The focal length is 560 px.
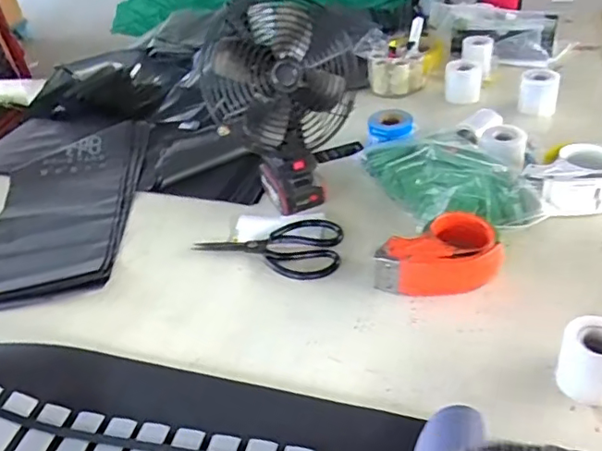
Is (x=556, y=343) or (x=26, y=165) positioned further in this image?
(x=26, y=165)

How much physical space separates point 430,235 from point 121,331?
41.5 centimetres

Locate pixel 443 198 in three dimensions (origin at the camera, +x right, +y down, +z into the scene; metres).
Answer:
(0.224, -0.043, 0.871)

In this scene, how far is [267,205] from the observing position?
36.37 inches

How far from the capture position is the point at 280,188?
0.865 metres

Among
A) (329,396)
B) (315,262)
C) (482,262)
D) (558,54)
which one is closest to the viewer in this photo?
(329,396)

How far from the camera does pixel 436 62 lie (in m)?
1.794

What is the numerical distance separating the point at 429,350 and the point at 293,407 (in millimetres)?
179

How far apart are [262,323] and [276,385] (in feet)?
0.319

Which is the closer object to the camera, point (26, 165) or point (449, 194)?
point (449, 194)

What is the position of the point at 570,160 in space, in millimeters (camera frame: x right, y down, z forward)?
(459, -111, 936)

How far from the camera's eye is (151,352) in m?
0.684

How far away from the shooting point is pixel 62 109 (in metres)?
1.209

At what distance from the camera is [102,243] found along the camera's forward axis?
0.880m

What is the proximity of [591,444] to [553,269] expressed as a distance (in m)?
0.263

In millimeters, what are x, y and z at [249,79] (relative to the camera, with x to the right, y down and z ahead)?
(-67, -188, 725)

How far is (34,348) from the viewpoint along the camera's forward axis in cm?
68.6

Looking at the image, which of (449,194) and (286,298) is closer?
(286,298)

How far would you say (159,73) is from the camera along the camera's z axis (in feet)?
5.067

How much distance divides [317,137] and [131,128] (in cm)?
49.9

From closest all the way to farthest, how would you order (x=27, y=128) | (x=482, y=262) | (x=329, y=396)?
(x=329, y=396) < (x=482, y=262) < (x=27, y=128)

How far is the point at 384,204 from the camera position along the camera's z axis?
0.905m

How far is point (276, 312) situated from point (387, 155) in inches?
15.23
